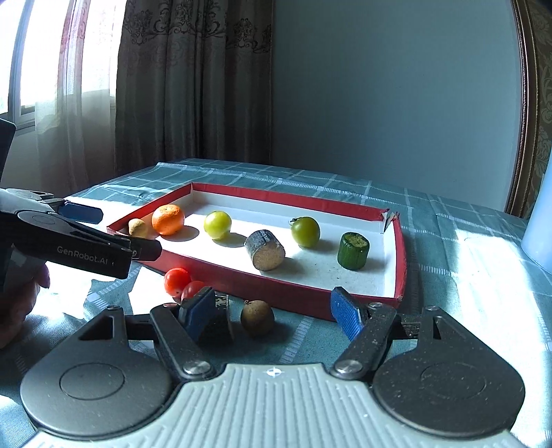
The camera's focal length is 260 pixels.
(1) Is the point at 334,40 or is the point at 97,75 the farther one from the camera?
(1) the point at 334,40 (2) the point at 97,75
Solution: 1
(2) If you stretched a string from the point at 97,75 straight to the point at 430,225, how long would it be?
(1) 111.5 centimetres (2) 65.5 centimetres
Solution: 1
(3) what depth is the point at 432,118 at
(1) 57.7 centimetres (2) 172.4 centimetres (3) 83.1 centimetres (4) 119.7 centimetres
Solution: 3
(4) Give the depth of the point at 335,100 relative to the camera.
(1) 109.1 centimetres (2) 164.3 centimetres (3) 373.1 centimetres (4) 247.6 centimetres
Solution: 1
